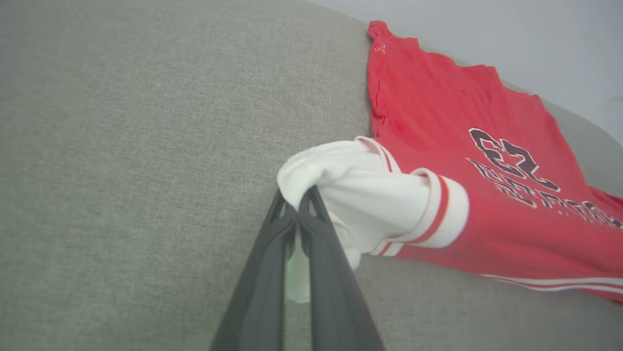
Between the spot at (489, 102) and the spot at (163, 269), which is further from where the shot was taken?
The spot at (489, 102).
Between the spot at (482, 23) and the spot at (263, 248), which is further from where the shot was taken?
The spot at (482, 23).
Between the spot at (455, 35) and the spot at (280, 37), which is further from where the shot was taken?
The spot at (455, 35).
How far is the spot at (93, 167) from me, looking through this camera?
Approx. 15.9 cm.
